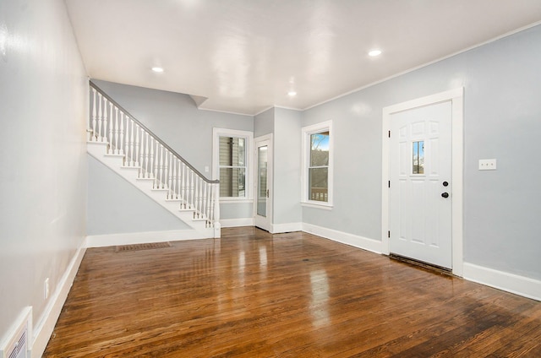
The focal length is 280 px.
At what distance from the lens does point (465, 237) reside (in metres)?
3.29

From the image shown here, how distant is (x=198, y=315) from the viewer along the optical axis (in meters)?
2.34

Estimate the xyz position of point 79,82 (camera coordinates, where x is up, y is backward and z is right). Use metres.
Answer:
(1.20, -3.50, -2.37)

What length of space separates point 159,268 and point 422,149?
377 centimetres

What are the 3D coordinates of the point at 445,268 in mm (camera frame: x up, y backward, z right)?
(-1108, -3508, 2169)

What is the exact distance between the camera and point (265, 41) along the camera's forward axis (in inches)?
126

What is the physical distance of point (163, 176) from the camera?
5.63 meters

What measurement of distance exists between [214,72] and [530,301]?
4539 millimetres

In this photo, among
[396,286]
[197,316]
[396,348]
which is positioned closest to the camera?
[396,348]

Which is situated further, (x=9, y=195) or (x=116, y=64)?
(x=116, y=64)

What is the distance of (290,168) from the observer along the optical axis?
19.8ft

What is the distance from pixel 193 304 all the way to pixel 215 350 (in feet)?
2.52

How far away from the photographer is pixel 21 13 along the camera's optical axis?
4.84 feet

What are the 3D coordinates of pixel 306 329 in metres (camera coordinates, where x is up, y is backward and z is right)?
(-1.13, -2.12, 0.27)

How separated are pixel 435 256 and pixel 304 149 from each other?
3243mm

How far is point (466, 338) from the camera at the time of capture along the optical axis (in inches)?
80.7

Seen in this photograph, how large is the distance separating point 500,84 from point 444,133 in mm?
736

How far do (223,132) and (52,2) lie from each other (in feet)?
14.5

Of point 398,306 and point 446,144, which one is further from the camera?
point 446,144

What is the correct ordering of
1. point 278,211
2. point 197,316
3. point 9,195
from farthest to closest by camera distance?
point 278,211 → point 197,316 → point 9,195

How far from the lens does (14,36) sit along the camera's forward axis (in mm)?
1378

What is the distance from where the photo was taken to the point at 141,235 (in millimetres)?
4906
